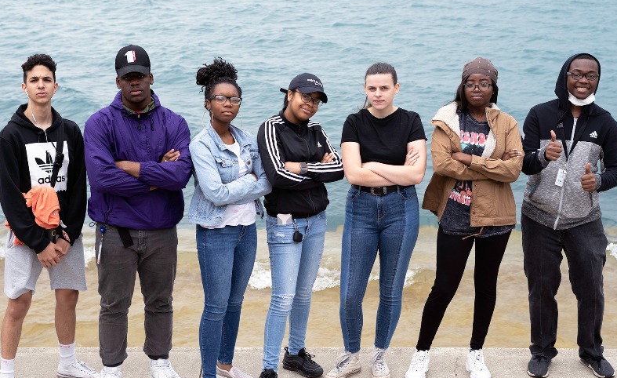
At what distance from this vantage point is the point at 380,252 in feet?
15.2

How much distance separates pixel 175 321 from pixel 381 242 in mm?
3452

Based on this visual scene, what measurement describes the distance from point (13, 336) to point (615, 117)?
17.1m

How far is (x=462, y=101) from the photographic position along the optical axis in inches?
178

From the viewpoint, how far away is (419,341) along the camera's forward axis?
15.6 feet

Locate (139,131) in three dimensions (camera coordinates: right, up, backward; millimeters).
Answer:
(-951, 324, -4238)

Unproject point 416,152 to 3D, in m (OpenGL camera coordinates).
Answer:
(0.62, 0.21, -4.40)

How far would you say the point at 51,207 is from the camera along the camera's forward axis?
4161mm

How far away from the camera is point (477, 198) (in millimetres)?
4438

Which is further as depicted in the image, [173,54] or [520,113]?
[173,54]

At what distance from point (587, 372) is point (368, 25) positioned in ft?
69.4

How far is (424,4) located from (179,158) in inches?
959

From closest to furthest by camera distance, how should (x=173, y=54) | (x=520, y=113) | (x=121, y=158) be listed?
(x=121, y=158), (x=520, y=113), (x=173, y=54)

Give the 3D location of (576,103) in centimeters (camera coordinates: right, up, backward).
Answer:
(159, 50, -458)

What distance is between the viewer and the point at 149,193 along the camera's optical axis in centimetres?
420

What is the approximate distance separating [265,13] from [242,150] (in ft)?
72.6

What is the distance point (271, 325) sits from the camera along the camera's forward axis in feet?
14.8

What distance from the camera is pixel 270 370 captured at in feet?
14.7

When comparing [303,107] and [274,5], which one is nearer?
[303,107]

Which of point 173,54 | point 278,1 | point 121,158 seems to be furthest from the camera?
point 278,1

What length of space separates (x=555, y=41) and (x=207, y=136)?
2215 centimetres

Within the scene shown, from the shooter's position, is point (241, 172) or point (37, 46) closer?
point (241, 172)

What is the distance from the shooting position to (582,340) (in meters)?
4.81
